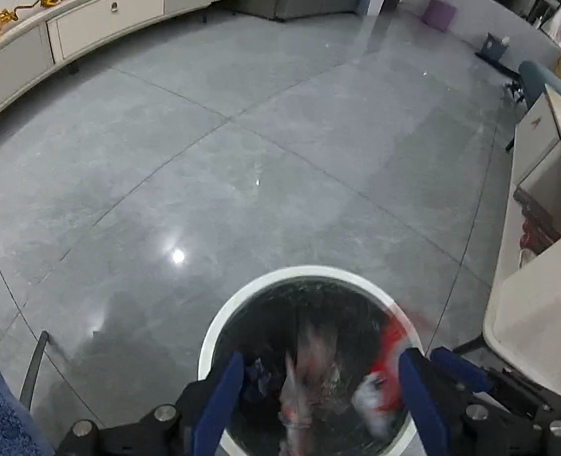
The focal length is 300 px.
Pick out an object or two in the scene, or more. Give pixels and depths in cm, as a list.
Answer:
- bin (226, 315): 30.8 cm

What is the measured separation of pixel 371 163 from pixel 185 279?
24.85 inches

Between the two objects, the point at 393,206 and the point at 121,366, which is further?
the point at 393,206

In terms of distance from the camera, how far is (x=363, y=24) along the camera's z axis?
190.6 centimetres

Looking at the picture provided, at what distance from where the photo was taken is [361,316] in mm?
372

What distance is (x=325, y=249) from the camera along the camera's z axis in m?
0.69

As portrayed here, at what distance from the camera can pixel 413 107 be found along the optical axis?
46.36 inches

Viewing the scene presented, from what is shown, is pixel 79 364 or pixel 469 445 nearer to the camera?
pixel 469 445

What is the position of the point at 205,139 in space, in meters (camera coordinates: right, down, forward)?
(-0.226, -0.266, 0.861)

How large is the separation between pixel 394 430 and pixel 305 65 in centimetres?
137.1

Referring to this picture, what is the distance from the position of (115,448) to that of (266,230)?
64.6 centimetres

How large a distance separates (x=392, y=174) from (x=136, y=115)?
866mm

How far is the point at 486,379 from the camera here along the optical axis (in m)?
0.17

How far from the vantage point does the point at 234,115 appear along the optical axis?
942 millimetres

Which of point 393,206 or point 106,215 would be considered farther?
point 393,206

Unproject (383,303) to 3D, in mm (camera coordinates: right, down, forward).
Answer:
(122, 88, 338)

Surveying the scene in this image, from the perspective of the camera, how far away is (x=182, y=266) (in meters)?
0.63

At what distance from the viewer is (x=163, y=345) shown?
0.53 meters
